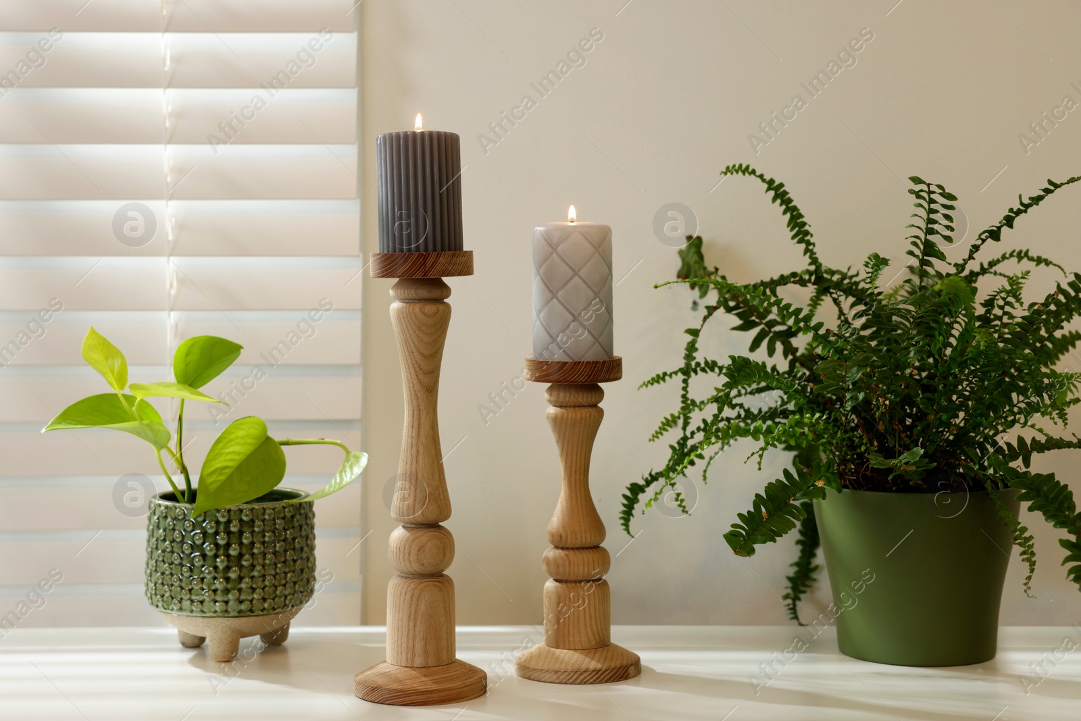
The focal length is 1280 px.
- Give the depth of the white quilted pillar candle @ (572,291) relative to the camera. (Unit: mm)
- It's 1077 millimeters away.
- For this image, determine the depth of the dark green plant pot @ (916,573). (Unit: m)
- I'd estimate 1.105 meters.
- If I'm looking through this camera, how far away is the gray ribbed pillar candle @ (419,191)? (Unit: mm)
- Looks like 1025 millimeters.
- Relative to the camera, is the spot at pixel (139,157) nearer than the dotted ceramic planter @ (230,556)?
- No.
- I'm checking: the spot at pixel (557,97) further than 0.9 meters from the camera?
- Yes.
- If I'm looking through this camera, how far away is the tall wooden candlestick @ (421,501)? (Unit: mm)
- The camera is 1042 millimeters from the tall wooden candlestick @ (421,501).
